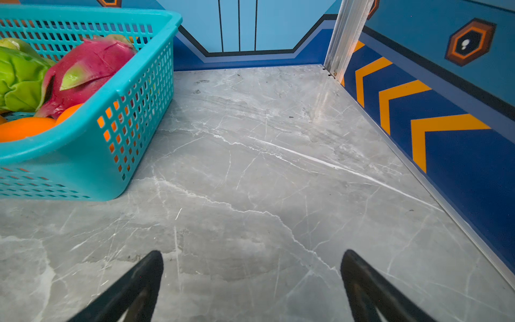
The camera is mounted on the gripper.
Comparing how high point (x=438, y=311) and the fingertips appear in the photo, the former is lower.
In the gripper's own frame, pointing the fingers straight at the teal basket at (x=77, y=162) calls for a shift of 11.7 centimeters left and 2.8 centimeters up.
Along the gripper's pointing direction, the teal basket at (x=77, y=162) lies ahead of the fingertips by 4.7 centimeters.
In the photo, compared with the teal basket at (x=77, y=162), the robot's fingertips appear lower.
